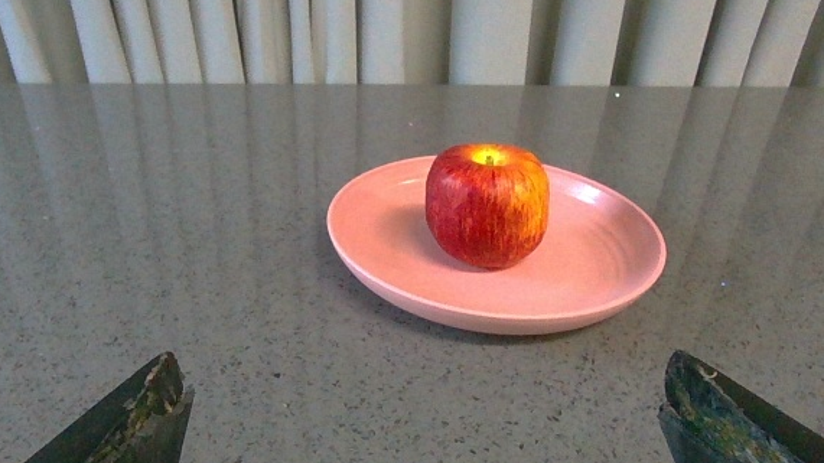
Q1. To drag the plate @ [601, 253] toward the middle of the image, which side of it do you hold, left or right?
A1. left

Q2. Sideways bump of the apple with the gripper: leading edge is right or left, camera view?
A2. right

